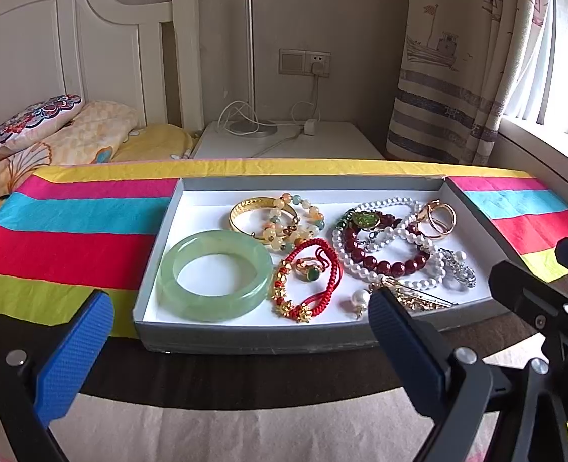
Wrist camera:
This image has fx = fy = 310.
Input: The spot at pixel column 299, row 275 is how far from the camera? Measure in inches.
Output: approx. 8.9 inches
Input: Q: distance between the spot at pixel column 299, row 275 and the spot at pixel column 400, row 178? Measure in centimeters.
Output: approx. 16.1 centimeters
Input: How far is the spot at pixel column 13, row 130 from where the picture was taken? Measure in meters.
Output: approx. 0.554 meters
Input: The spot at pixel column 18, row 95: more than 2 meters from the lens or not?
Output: no
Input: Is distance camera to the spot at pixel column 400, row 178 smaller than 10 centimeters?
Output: no
